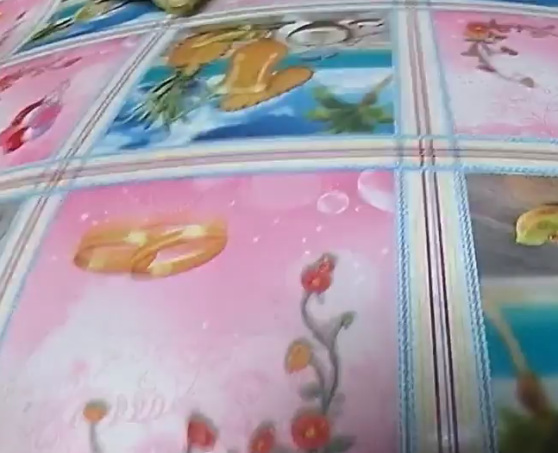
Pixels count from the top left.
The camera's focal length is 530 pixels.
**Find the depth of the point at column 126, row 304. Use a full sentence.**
From the viewpoint of this photo, the point at column 126, row 304 is 6.2 in away.

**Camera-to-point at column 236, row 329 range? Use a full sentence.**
The estimated depth of the point at column 236, row 329 from the camera is 5.6 in.

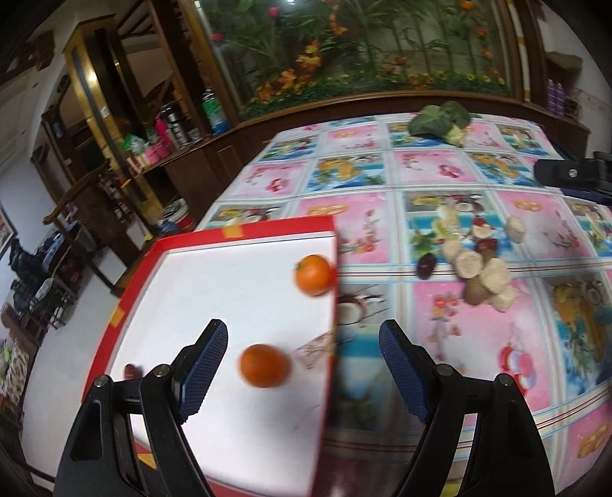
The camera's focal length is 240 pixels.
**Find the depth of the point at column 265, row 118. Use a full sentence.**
From the viewpoint of this photo, the point at column 265, row 118 is 46.4 in away.

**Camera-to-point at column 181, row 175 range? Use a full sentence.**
The estimated depth of the point at column 181, row 175 from the camera is 55.7 in.

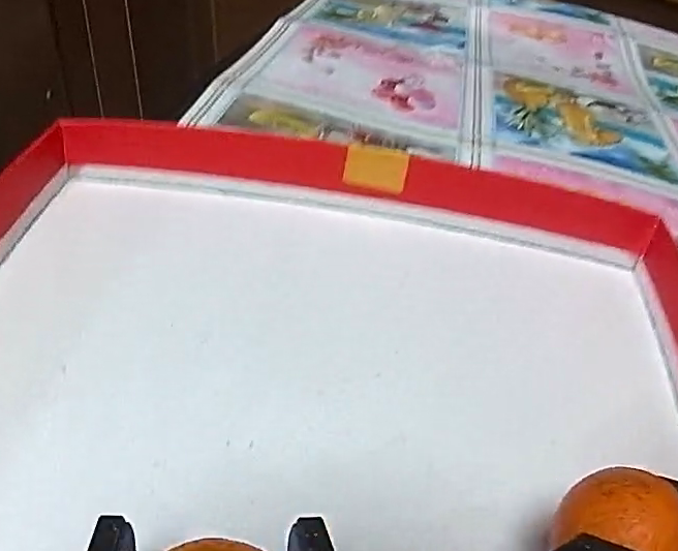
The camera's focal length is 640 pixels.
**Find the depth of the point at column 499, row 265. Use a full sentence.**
From the viewpoint of this photo, the point at column 499, row 265 is 9.7 in away.

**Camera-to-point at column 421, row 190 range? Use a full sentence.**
The estimated depth of the point at column 421, row 190 from the camera is 10.0 in.

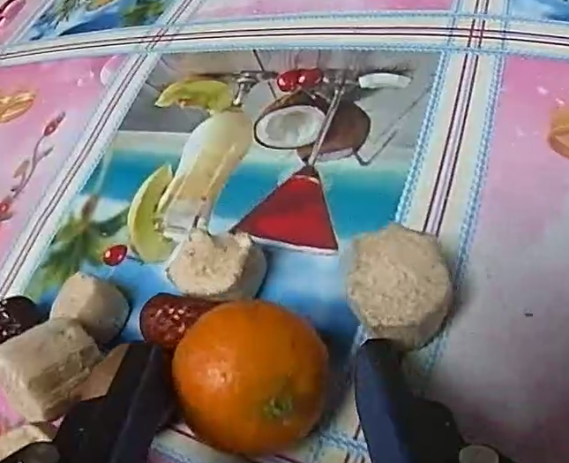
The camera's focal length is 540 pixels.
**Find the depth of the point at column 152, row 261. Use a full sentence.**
From the viewpoint of this photo, the point at column 152, row 261 is 6.7 in away.

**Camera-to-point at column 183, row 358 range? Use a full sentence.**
The estimated depth of the point at column 183, row 358 from the camera is 4.4 in.

